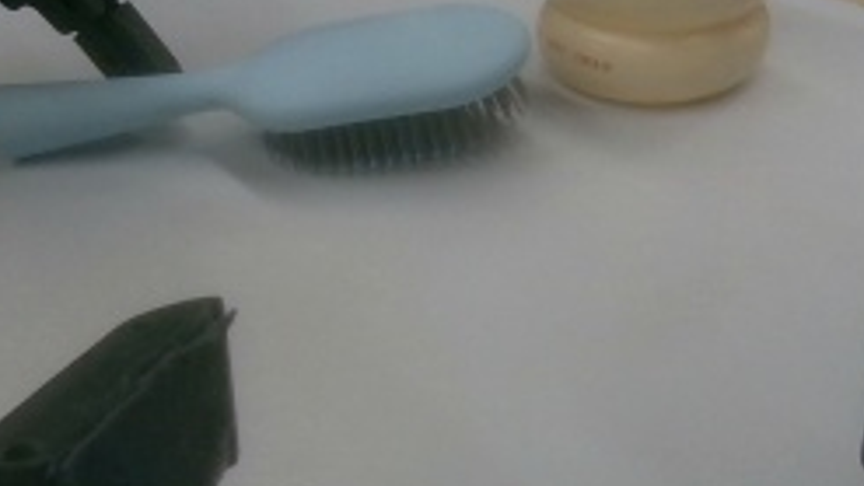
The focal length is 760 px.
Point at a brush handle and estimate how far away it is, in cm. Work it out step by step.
Location: (43, 117)
Edge pixels: (92, 82), (101, 137)
Size in pixels = √((101 − 92)² + (137 − 82)²) = 56 px
Real size ≈ 2.2 cm
Distance from the camera = focal length × real size / size in pixels = 760 × 2.2 / 56 = 29.9 cm
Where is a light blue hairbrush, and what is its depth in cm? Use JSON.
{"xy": [379, 92], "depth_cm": 27.6}
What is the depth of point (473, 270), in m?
0.25
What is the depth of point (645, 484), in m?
0.19
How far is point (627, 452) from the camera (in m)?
0.19
